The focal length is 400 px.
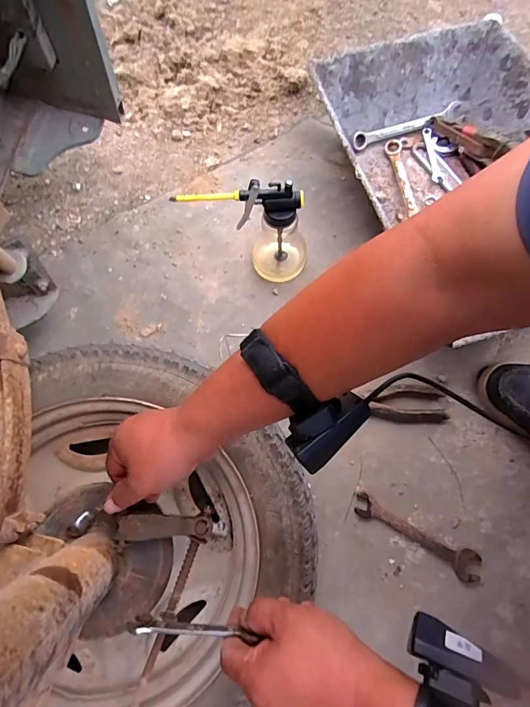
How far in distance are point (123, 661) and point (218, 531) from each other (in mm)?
162

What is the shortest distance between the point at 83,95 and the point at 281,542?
622 millimetres

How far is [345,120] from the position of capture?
654 millimetres

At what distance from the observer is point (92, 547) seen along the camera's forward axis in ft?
1.127

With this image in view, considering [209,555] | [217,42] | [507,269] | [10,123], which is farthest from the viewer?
[217,42]

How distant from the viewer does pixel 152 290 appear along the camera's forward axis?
58.8cm

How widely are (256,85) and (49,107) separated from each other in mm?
353

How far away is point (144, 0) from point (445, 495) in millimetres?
1027

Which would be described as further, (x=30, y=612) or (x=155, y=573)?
(x=155, y=573)

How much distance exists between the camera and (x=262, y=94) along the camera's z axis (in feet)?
2.402

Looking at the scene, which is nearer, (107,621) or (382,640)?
(107,621)

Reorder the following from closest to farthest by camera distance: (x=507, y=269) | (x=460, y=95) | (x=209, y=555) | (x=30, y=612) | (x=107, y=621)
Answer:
1. (x=507, y=269)
2. (x=30, y=612)
3. (x=107, y=621)
4. (x=209, y=555)
5. (x=460, y=95)

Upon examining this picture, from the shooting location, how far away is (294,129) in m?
0.693

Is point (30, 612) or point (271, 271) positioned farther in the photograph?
point (271, 271)

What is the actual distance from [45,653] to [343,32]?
98.6cm

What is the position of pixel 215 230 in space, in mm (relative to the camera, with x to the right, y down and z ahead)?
(-76, -189, 626)

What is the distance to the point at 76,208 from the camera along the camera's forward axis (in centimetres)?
64.9

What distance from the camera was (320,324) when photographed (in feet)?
0.850

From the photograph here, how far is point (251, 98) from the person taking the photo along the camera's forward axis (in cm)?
73.3

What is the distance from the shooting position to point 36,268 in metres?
0.488

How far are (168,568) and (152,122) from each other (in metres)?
0.704

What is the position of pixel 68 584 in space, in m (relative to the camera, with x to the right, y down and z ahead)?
(-0.137, 0.160, 0.273)

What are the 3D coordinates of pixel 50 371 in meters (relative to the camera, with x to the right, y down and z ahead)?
(-0.226, 0.019, 0.420)
